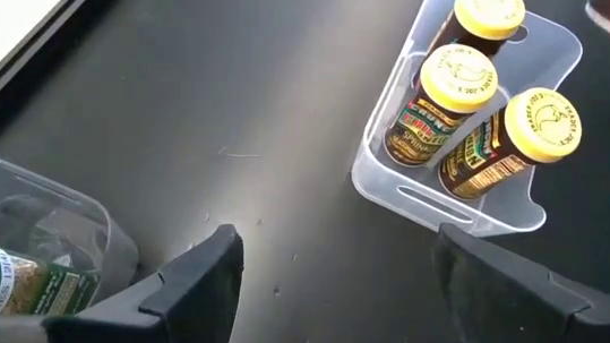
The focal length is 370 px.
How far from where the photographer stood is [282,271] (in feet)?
0.97

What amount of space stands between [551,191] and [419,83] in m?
0.20

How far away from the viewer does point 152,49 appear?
0.36m

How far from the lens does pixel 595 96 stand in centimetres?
39.7

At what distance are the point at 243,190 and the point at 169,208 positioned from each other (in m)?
0.06

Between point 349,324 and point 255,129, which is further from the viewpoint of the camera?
point 255,129

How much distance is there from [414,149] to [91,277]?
26.8 cm

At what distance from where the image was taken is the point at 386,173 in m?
0.26

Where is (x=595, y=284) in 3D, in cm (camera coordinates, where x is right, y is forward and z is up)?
(25.7, 31.9, -10.0)

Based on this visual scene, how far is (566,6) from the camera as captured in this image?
1.450 feet

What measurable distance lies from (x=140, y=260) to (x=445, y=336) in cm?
25.1

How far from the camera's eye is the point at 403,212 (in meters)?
0.32

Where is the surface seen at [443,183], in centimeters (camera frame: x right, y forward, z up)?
(12.5, 33.3, -1.1)

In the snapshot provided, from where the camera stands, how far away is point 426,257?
1.026 feet

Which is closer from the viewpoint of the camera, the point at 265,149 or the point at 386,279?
the point at 386,279

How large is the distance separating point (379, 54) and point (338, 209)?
0.578 feet

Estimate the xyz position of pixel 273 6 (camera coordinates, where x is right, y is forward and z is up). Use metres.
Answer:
(-0.034, 0.397, 0.177)

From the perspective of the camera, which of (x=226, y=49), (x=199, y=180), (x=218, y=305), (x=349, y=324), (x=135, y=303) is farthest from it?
(x=226, y=49)

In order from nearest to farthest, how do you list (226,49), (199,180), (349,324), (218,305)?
(218,305) → (349,324) → (199,180) → (226,49)

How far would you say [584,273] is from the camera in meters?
0.32

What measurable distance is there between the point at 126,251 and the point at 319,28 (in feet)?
0.94

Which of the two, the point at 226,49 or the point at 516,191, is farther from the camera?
the point at 226,49

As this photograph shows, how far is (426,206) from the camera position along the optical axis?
0.28m
